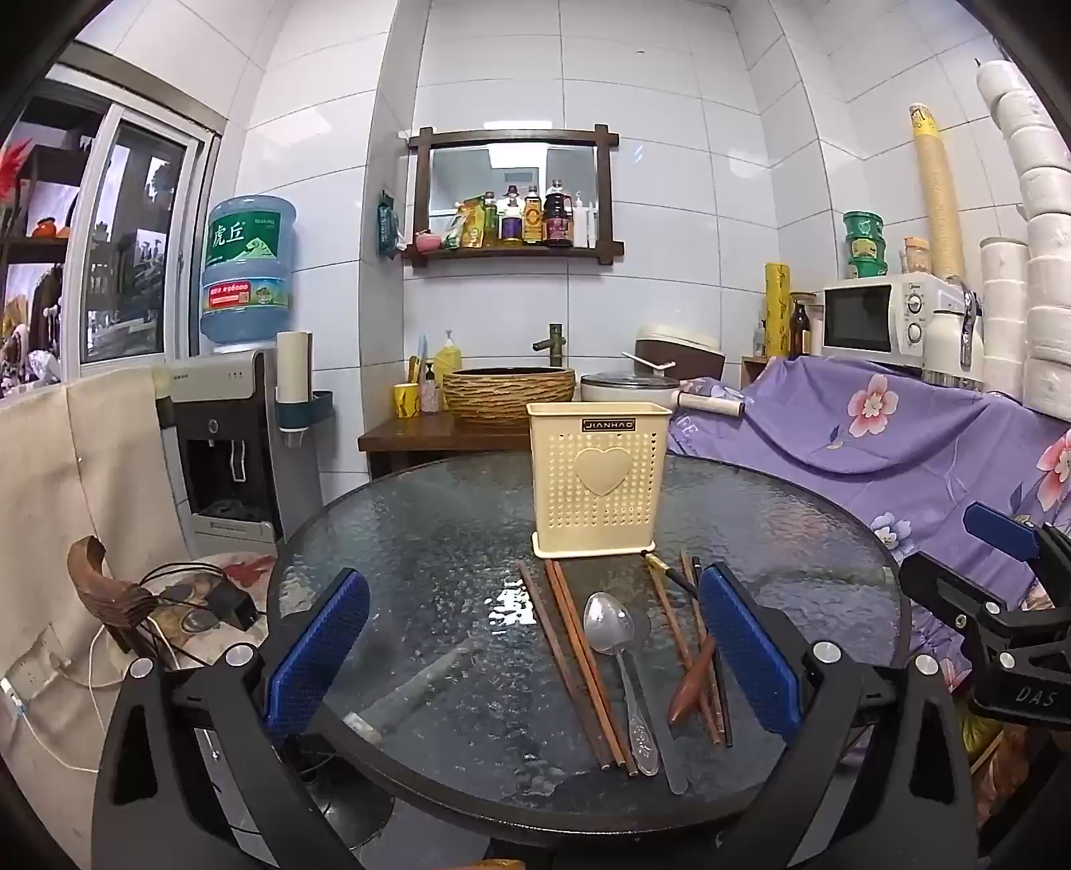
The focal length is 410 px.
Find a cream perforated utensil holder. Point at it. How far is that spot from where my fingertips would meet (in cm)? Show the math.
Where the fingertips would meet: at (534, 557), depth ~ 13.1 cm
Cream perforated utensil holder: at (596, 454), depth ~ 39.7 cm
Forward = object depth - fingertip depth = 39.7 - 13.1 = 26.6 cm
Right of the fingertips ~ 6.0 cm
Down from the fingertips ~ -3.0 cm
Total distance = sqrt(forward**2 + right**2 + down**2) = sqrt(26.6**2 + 6.0**2 + (-3.0)**2) = 27.4 cm
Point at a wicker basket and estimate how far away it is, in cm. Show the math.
Position in the image: (496, 397)
Edges: (444, 396), (572, 396)
Size in pixels = 572 - 444 = 128 px
Physical size ~ 35.2 cm
Depth = focal length * physical size / size in pixels = 410 * 35.2 / 128 = 112.8 cm
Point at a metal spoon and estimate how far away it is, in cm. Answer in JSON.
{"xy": [608, 624], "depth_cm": 28.9}
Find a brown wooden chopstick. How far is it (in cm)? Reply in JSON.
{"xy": [552, 575], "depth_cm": 38.2}
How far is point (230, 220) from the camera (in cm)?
67.8
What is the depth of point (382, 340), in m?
1.195
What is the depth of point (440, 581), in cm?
38.3
